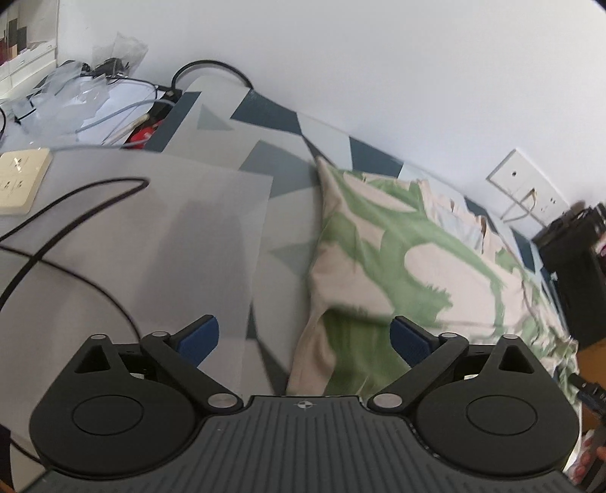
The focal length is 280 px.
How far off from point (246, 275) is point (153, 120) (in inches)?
10.58

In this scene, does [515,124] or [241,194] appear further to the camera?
[515,124]

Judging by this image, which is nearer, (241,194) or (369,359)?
(369,359)

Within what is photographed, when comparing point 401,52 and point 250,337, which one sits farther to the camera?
point 401,52

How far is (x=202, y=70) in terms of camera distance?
1.177 feet

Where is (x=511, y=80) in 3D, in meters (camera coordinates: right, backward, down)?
(0.343, -0.301, -0.282)

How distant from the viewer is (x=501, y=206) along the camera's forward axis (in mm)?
519

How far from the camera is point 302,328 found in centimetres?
23.8

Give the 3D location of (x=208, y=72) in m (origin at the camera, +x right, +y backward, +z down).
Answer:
(-0.153, -0.363, -0.285)

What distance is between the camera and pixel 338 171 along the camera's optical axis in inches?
13.83

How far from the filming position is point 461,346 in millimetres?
83

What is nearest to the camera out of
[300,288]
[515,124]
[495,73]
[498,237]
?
[300,288]

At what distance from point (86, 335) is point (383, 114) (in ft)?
1.588

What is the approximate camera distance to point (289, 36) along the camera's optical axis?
1.046 ft

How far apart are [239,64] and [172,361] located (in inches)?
17.06

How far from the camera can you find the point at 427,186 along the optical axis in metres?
0.425

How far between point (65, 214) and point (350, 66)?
41.6cm

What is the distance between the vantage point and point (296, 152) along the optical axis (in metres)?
0.364

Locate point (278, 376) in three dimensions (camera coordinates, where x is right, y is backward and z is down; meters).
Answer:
(-0.021, -0.209, 0.099)

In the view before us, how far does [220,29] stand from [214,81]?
0.290 ft

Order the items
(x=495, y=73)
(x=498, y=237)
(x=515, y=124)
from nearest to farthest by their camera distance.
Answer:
(x=495, y=73)
(x=515, y=124)
(x=498, y=237)

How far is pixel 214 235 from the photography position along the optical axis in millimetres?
258

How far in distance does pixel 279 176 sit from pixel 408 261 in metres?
0.184
